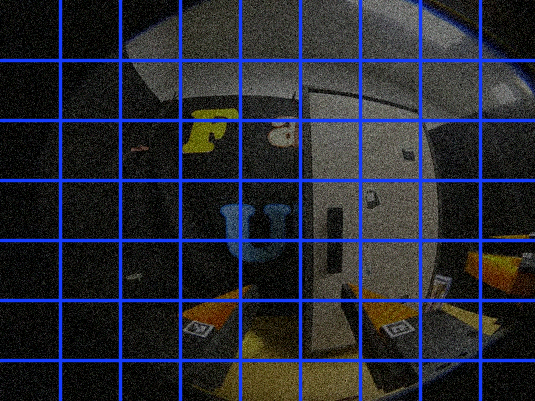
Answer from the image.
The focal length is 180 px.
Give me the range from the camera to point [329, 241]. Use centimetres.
~30.7 centimeters
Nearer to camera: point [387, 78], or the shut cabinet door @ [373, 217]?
The shut cabinet door @ [373, 217]
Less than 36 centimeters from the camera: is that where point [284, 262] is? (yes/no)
No
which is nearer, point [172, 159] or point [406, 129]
Point [406, 129]
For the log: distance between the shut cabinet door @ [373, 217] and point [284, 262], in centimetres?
~55.8 centimeters
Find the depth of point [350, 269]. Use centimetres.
~32.2 centimeters
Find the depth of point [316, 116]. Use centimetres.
~37.0 centimeters
